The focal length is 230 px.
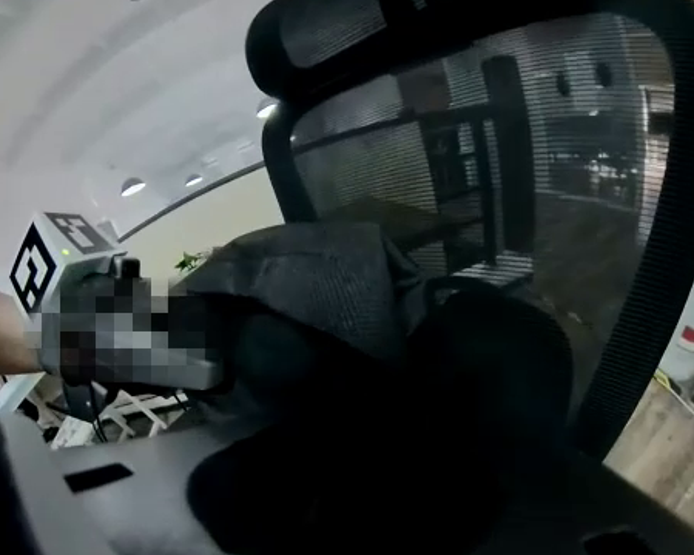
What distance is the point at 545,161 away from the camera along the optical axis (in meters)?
0.14

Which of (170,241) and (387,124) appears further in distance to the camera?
(170,241)

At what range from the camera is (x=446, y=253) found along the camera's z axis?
0.24m

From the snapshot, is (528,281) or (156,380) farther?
(528,281)

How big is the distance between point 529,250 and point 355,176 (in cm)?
21.0

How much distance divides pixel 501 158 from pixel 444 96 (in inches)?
3.17

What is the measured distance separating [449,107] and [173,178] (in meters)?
6.43

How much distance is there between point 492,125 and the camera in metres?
0.16

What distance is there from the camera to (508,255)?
7.72 inches

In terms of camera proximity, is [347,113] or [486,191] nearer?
[486,191]

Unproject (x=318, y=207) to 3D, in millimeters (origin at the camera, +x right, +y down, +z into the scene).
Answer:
(-42, -103, 333)

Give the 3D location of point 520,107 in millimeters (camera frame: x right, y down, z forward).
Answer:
(144, -144, 141)

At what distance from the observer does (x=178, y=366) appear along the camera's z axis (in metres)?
0.13

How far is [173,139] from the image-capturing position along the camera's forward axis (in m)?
3.51

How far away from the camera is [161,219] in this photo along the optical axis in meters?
0.83

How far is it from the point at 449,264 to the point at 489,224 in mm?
61

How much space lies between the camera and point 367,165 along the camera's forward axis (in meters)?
0.26

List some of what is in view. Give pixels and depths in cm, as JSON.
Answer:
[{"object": "backrest", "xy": [540, 145], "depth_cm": 14.3}]
